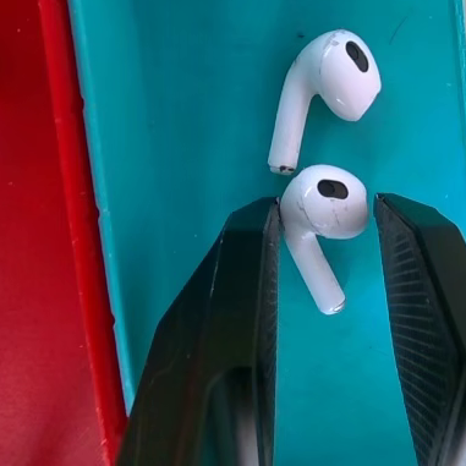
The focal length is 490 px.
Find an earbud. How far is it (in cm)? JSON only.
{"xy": [325, 199], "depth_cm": 9.7}
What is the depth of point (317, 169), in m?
0.100
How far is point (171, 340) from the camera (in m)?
0.062
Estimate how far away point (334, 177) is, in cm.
9.9
